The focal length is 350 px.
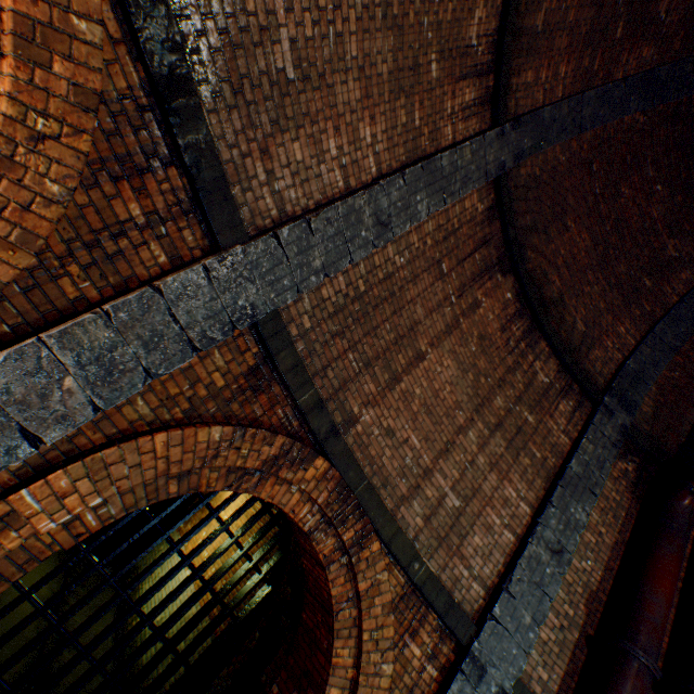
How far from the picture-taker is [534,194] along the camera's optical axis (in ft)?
22.2

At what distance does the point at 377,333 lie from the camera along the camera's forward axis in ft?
15.0

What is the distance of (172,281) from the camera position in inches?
106

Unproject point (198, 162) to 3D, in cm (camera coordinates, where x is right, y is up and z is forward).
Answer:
(-113, 141, 264)

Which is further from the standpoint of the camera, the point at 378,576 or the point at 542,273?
the point at 542,273

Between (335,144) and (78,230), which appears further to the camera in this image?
(335,144)

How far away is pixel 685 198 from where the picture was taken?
7.91 m

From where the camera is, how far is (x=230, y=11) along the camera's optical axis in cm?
250

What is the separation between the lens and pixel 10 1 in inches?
68.1

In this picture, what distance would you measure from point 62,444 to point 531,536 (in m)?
5.85

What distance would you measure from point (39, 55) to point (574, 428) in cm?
807

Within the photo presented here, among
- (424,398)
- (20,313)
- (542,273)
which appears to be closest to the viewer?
(20,313)

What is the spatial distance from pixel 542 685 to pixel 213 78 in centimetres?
750

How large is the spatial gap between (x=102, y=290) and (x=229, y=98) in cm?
178

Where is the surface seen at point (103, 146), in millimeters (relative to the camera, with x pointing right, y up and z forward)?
(-1611, 1324, 2297)

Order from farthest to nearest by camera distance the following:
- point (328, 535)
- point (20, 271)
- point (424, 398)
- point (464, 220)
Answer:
point (464, 220) → point (424, 398) → point (328, 535) → point (20, 271)

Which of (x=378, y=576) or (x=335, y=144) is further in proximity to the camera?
(x=378, y=576)

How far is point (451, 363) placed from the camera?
5453mm

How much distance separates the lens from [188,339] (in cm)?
287

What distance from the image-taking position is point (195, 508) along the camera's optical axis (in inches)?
229

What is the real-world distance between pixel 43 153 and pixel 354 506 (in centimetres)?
411

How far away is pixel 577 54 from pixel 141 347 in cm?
840

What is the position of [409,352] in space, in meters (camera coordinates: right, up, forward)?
(0.89, -0.08, 4.95)
